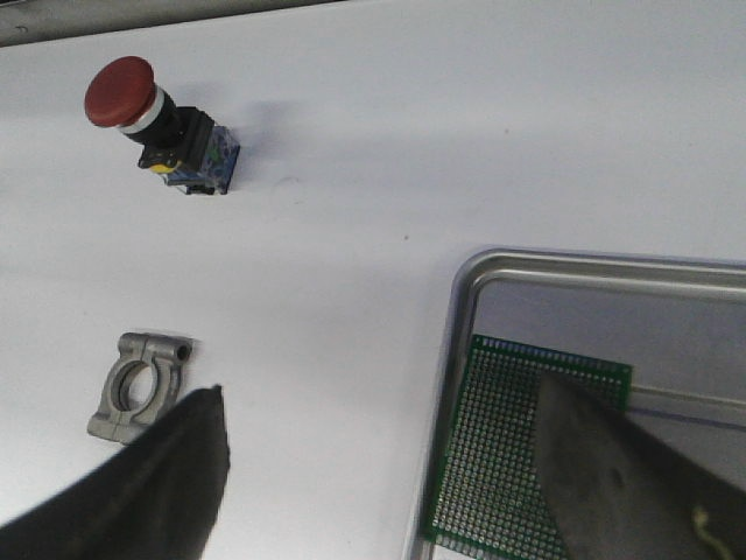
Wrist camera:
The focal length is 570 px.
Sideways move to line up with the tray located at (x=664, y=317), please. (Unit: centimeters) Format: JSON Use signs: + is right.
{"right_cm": 10.6}
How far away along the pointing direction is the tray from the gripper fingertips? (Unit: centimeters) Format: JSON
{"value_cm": 9.8}
